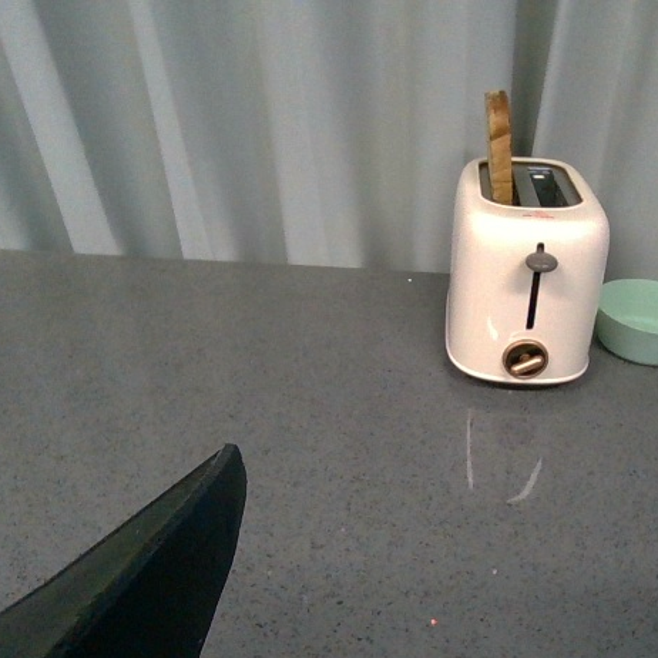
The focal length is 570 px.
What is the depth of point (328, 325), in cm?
63.3
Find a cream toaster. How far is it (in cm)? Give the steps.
Location: (527, 259)
Endpoints: (452, 264), (601, 279)
Apparent span = √((601 − 452)² + (279 − 264)²) = 150 px
Physical span ≈ 12.5 cm
Distance from the camera = focal length × physical span ÷ apparent span = 570 × 12.5 ÷ 150 = 47.5 cm
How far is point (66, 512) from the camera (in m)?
0.396
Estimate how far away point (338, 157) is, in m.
0.672
